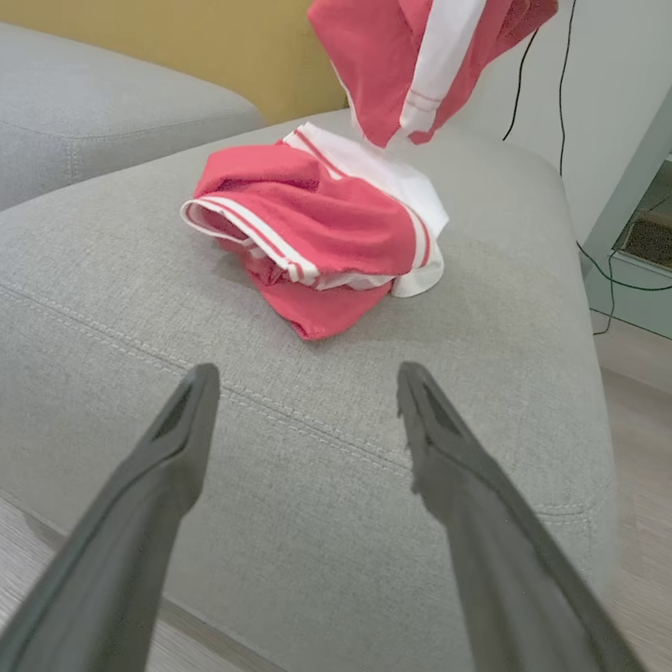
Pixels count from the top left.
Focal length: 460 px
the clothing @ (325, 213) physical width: 16 cm
